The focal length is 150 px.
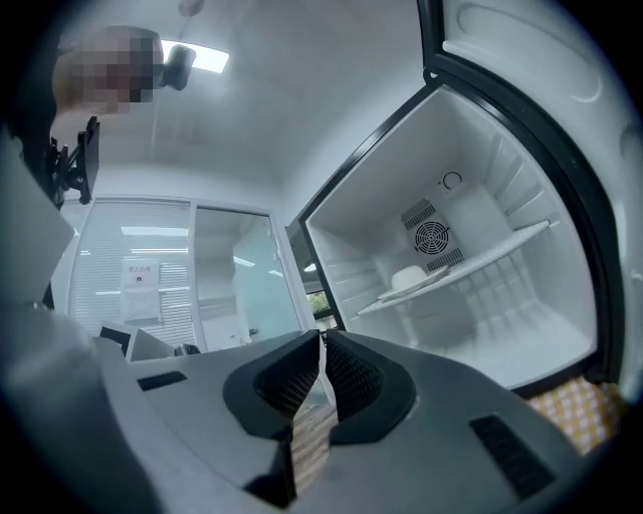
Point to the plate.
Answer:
(430, 279)

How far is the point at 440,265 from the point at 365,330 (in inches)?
9.30

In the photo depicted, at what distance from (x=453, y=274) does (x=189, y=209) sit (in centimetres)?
189.1

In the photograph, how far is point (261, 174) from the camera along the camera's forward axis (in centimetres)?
207.9

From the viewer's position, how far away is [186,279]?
974 millimetres

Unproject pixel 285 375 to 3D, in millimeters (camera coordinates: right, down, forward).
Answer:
(-18, 61, 66)

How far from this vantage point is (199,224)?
1.260 metres

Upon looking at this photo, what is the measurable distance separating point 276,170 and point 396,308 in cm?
254.3

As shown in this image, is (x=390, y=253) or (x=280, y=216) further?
(x=280, y=216)

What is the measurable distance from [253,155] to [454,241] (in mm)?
2738

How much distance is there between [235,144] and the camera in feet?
5.727

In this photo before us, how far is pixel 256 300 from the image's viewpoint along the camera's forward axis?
4.476ft

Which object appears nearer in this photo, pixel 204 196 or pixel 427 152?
pixel 427 152

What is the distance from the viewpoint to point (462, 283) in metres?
0.276

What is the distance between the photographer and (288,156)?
1983 millimetres

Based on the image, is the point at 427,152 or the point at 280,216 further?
the point at 280,216

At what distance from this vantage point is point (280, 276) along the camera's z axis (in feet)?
5.391

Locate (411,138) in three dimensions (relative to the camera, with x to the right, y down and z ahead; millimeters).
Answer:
(151, -201, 195)
